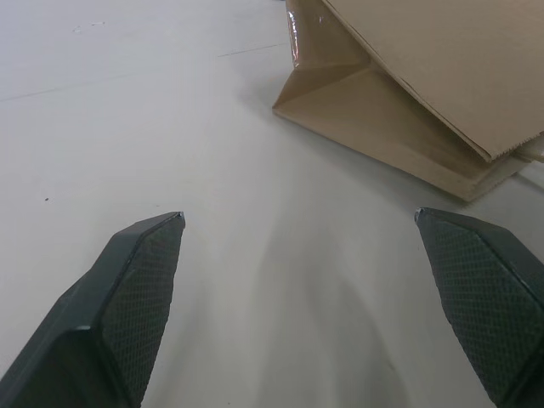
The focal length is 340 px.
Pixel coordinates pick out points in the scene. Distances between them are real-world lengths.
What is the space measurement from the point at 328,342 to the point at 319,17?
0.166 m

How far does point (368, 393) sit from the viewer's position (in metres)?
0.103

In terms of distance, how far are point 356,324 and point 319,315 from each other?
1.3 cm

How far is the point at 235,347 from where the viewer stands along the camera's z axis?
0.376 feet

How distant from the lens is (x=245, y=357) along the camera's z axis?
0.367ft

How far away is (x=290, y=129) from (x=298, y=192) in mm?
57

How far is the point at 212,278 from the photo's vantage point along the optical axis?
134mm

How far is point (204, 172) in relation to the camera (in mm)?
182

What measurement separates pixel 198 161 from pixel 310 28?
98 millimetres

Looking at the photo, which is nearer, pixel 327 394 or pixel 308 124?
pixel 327 394

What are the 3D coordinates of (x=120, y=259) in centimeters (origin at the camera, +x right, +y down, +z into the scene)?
(-3.0, 1.1, 6.6)

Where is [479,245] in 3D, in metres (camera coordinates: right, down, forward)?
(0.044, 0.009, 0.071)

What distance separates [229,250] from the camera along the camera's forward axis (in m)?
0.144

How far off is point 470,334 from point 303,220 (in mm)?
89

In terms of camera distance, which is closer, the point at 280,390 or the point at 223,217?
the point at 280,390

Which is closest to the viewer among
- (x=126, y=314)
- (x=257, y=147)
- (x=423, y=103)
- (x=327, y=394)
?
(x=126, y=314)

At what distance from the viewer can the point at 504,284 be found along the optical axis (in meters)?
0.064

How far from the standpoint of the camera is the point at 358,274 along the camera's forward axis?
0.132 m

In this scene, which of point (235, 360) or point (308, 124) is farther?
point (308, 124)

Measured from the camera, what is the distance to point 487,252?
0.223 ft

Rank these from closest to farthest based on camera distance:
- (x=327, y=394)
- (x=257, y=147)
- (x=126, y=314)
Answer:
1. (x=126, y=314)
2. (x=327, y=394)
3. (x=257, y=147)

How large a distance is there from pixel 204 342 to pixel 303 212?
0.072 metres

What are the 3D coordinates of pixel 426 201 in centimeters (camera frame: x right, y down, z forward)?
(7.3, -0.1, 15.8)
